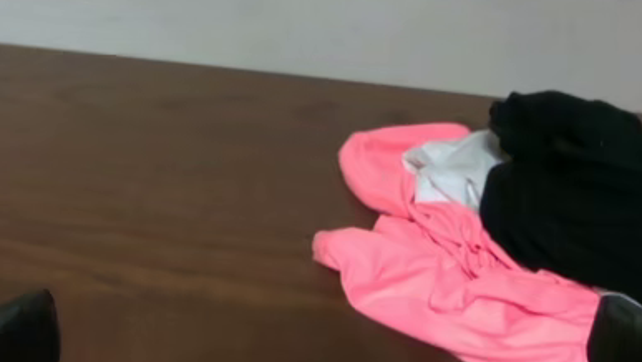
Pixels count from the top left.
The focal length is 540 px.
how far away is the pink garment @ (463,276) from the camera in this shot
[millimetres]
~332 mm
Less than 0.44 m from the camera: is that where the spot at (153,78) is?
No
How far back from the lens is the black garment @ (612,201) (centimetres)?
~32.4 cm
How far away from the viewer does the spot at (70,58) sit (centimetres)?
~59.0 cm
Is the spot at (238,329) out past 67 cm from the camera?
No
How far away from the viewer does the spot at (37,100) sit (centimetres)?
~50.5 cm
